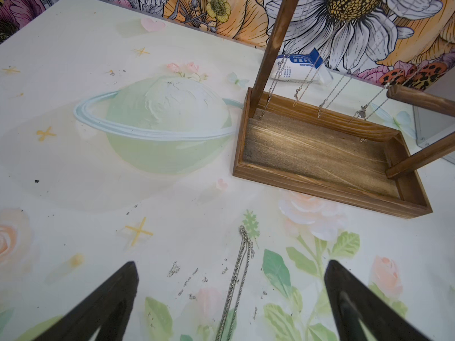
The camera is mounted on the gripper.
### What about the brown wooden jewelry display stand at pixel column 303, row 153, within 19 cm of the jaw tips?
No.

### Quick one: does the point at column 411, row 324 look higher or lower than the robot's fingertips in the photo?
Lower.

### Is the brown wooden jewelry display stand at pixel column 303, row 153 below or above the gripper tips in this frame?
Above.

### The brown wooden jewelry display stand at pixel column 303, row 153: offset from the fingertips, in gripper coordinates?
12.2 cm to the right / 4.6 cm down / 24.5 cm forward.

